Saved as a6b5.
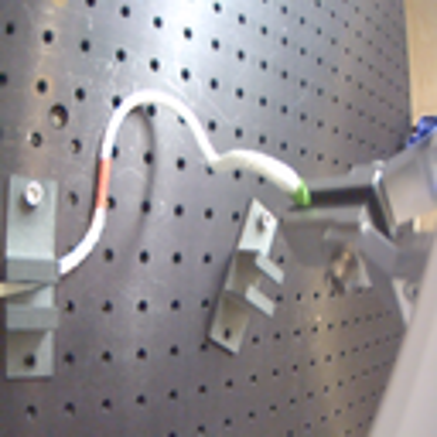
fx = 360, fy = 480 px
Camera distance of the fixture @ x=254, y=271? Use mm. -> 257mm
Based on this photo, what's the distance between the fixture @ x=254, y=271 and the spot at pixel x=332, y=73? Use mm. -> 193mm
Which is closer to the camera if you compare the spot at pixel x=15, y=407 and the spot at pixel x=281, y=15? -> The spot at pixel x=15, y=407
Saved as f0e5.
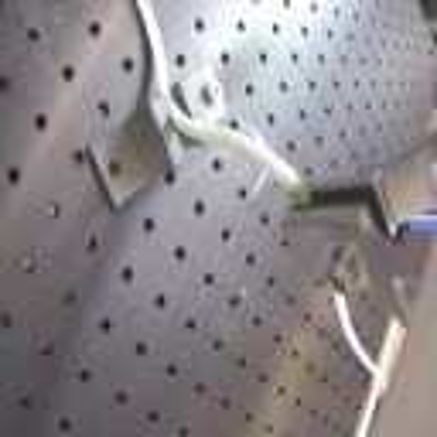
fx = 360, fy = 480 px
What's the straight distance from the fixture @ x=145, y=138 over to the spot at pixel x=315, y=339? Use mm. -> 194mm
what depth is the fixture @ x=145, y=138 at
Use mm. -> 189mm
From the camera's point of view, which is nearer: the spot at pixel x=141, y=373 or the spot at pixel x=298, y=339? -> The spot at pixel x=141, y=373
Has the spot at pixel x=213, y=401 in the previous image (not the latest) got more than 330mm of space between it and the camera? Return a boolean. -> False
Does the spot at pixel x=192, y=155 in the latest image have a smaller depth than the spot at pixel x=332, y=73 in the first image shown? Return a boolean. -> True
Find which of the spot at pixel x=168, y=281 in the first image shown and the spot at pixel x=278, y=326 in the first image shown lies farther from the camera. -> The spot at pixel x=278, y=326 in the first image shown
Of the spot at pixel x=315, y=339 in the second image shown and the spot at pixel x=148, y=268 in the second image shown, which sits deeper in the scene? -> The spot at pixel x=315, y=339 in the second image shown
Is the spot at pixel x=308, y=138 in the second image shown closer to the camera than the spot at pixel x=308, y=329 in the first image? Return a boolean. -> True
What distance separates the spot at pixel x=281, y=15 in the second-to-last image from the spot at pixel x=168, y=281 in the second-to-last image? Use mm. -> 206mm
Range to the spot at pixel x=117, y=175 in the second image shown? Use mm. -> 190mm
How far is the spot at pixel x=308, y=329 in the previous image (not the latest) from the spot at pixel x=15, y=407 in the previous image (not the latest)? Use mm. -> 251mm
